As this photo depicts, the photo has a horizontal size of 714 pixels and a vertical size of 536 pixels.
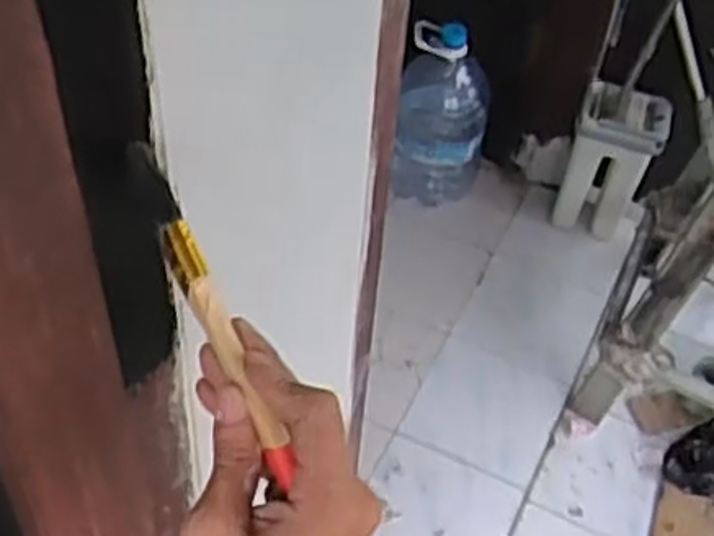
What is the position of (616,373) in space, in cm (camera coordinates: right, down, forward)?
(50.5, 20.5, 200.0)

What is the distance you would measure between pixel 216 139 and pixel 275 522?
14.09 inches

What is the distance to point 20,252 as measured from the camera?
427 mm

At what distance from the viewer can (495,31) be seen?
7.986 feet

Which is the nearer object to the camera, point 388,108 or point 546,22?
point 388,108

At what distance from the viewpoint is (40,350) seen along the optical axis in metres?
0.47

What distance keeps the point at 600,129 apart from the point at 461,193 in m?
0.34

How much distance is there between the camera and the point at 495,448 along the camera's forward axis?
2072 mm

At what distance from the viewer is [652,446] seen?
2.08 m

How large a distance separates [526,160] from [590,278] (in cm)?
33.4

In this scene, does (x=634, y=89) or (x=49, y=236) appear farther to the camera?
(x=634, y=89)

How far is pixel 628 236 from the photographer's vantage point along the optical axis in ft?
7.50

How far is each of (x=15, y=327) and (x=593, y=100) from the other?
6.510 feet

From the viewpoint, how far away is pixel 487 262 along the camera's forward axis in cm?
232.8

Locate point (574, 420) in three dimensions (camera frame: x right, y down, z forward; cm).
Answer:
(45.1, 31.7, 213.6)

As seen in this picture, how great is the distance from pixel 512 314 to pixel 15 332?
189.7cm

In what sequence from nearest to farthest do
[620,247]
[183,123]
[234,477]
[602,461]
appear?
[234,477], [183,123], [602,461], [620,247]

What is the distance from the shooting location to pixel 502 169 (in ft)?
8.06

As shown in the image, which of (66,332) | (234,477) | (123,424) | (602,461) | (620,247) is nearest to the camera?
(234,477)

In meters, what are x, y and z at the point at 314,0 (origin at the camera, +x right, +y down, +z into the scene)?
(-0.027, -0.172, 0.666)

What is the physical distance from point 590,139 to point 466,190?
30.0 cm

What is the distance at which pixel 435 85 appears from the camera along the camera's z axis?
2.27 meters
